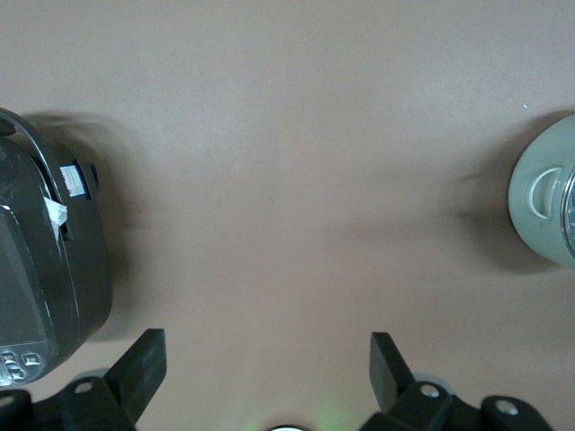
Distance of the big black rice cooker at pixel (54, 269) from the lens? 17.8 in or so.
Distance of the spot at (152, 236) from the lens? 24.2 in or so.
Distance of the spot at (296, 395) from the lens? 26.8 in or so.
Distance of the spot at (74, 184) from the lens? 19.6 in or so.
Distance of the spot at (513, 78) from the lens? 21.5 in or so.
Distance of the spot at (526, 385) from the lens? 26.2 in or so.
